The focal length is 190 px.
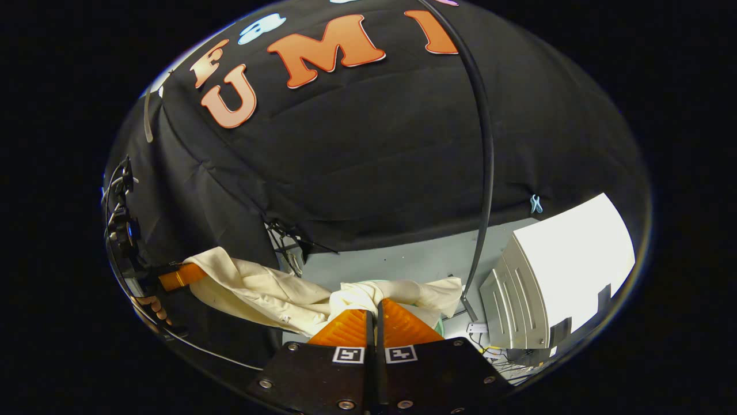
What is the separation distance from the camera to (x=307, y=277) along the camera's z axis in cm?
116.9

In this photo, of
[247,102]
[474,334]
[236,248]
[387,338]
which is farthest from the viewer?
[236,248]

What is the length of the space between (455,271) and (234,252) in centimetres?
126.9

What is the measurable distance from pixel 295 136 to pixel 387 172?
0.439 m

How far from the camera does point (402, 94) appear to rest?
52.6cm

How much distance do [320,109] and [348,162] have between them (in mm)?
287

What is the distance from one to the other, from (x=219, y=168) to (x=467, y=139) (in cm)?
126.7

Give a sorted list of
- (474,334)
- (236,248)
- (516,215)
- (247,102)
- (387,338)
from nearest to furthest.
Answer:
(387,338), (247,102), (474,334), (236,248), (516,215)

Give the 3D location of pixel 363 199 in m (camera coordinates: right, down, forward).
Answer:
(-0.032, -0.071, 0.901)

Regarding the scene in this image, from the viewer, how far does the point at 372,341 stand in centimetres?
7.8

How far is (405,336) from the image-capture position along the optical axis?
0.079 m

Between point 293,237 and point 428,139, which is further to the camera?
point 293,237

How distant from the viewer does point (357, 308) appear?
0.396 feet

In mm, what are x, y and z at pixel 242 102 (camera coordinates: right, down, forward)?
(-541, -524, 489)

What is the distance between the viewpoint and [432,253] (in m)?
1.048

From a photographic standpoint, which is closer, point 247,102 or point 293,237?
point 247,102

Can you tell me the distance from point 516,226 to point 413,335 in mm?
1293

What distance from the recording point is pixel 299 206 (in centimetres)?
94.8

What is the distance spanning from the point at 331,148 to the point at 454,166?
1.787ft

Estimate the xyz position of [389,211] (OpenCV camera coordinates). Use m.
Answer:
(0.103, 0.000, 0.959)

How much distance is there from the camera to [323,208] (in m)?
0.953

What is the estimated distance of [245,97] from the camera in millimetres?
472

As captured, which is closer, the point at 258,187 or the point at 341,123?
the point at 341,123
